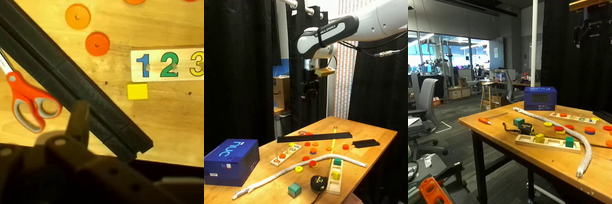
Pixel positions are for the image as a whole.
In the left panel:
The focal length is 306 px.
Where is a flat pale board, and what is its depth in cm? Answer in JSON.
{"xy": [183, 57], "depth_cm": 46.5}
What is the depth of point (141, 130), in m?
0.529
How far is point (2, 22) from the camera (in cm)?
45.3
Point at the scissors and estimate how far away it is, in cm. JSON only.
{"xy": [29, 99], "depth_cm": 50.4}
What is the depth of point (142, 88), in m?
0.492
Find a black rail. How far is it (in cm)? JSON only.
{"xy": [21, 32], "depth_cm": 45.5}
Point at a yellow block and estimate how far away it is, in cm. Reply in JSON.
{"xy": [137, 91], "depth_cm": 49.4}
